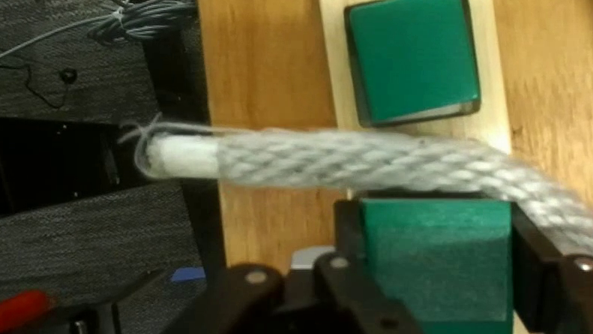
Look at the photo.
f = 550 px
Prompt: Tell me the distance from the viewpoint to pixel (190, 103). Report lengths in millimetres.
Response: 1072 mm.

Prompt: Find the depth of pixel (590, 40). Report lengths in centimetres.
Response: 18 cm.

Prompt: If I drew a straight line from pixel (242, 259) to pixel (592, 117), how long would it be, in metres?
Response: 0.13 m.

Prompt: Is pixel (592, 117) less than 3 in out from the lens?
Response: Nope.

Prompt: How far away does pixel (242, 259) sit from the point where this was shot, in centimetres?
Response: 19 cm.

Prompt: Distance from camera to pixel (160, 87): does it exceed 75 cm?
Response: Yep.

